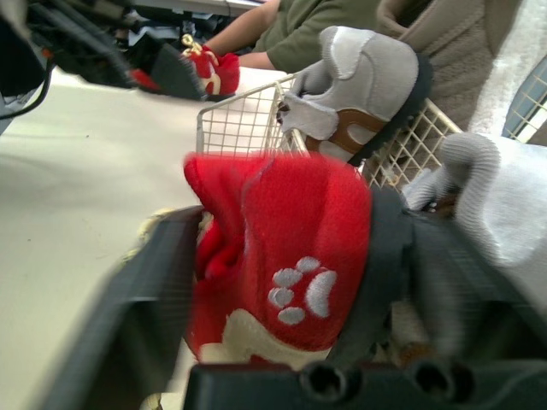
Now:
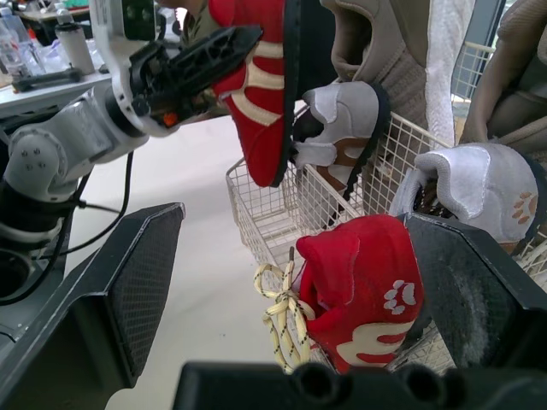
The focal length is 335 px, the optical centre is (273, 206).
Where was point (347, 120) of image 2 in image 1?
[366, 83]
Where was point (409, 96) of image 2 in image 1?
[459, 88]
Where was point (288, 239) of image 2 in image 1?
hidden
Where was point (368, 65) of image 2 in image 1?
[422, 27]
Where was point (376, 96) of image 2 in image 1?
[417, 67]
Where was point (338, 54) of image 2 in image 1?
[387, 6]
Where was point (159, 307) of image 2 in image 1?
on the gripper
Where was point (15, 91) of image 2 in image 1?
out of view
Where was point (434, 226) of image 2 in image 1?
on the gripper
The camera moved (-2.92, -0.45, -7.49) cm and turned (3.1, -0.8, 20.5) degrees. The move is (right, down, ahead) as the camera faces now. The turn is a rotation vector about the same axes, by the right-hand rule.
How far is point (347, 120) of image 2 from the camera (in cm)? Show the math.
Match in image 1: (366, 83)
Lens distortion: small
Corrected for the turn = (366, 83) rotated by (-3.1, 0.8, -20.5) degrees = (324, 78)
Parallax in y = 78 - 120 = -42 px
Pixels from centre = 78 - 206 = -128 px
Depth = (focal length * move down - pixels from centre * move ahead) / parallax = (335 * (-0.45) - (-128) * (-7.49)) / (-42) = (-150.75 - 958.72) / (-42) = -1109.47 / (-42) = 26.4 cm
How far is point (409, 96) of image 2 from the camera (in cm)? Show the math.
Match in image 1: (459, 88)
Lens distortion: small
Corrected for the turn = (459, 88) rotated by (-3.1, 0.8, -20.5) degrees = (412, 50)
Parallax in y = 50 - 96 = -46 px
Pixels from centre = 50 - 206 = -156 px
Depth = (focal length * move down - pixels from centre * move ahead) / parallax = (335 * (-0.45) - (-156) * (-7.49)) / (-46) = (-150.75 - 1168.44) / (-46) = -1319.19 / (-46) = 28.7 cm
